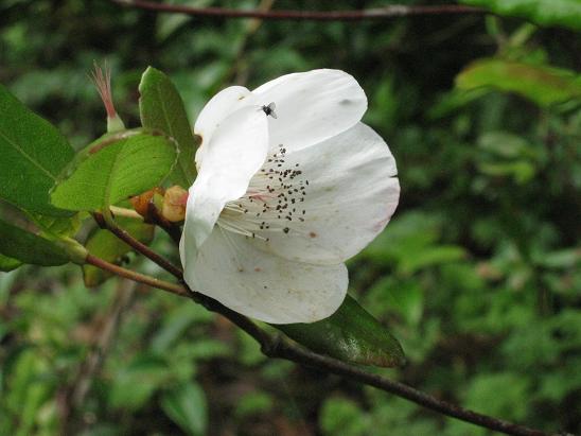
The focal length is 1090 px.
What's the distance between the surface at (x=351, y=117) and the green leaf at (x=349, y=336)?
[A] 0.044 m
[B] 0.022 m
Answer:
A
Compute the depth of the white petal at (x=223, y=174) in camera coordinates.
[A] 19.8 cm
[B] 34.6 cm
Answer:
A
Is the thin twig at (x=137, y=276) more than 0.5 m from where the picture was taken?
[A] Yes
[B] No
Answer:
B
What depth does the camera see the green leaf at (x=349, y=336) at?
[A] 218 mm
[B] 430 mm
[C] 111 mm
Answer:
A
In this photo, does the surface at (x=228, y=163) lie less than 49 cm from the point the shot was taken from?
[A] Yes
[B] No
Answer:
A
